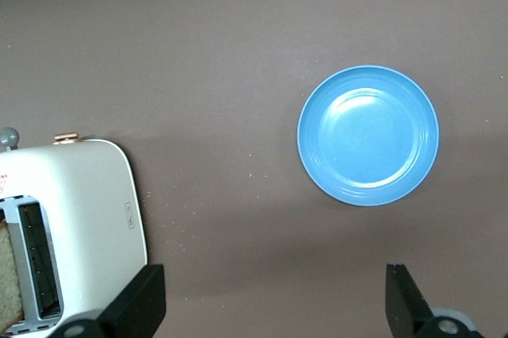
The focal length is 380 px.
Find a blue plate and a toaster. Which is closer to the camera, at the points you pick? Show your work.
Blue plate: pixel (367, 127), depth: about 54.4 cm
Toaster: pixel (64, 195), depth: about 41.7 cm
Comparison: 41.7 < 54.4
Closer to the camera: toaster
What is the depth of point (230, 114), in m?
0.559
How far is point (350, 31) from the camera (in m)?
0.549
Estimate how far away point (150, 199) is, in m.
0.567
